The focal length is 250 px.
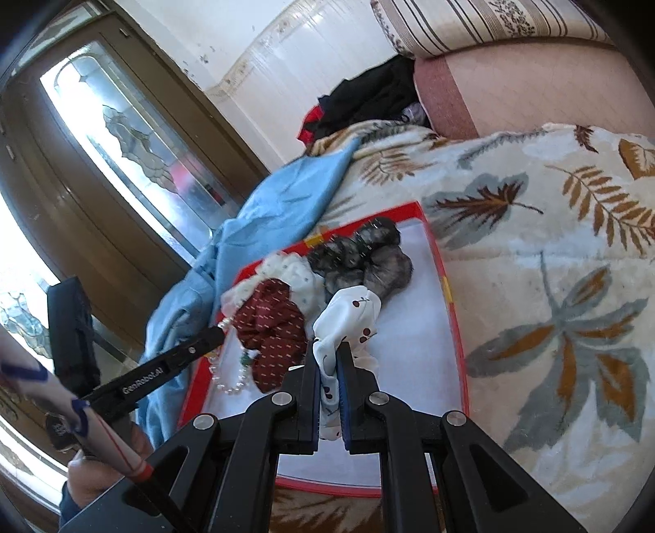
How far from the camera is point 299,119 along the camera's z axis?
0.893m

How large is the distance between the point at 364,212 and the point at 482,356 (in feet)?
0.878

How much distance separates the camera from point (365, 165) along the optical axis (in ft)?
1.499

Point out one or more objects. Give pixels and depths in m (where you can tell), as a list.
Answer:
- grey-black scrunchie [360,254]: 0.214 m
- white floor [414,340]: 0.175 m
- blanket [553,246]
- glass-panelled door [135,144]
- dark red dotted scrunchie [270,324]: 0.203 m
- white cherry-print scrunchie [348,312]: 0.118 m

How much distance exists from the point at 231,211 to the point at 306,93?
60.8 centimetres

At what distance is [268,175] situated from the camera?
1.127 meters

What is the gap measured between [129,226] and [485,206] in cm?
104.5

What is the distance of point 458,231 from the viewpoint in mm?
227

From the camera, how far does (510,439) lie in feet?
0.308

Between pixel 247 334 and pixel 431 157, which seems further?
pixel 431 157

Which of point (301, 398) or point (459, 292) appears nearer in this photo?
point (301, 398)

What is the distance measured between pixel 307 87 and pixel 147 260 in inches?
35.25

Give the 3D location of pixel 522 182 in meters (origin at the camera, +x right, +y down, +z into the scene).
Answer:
(0.235, -0.120, 0.209)

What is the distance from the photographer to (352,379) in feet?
0.296

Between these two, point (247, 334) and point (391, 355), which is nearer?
point (391, 355)

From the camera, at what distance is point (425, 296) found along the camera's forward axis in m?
0.196

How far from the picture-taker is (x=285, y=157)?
1.136 meters

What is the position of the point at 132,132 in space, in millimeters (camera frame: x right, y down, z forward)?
(-796, -628, 674)
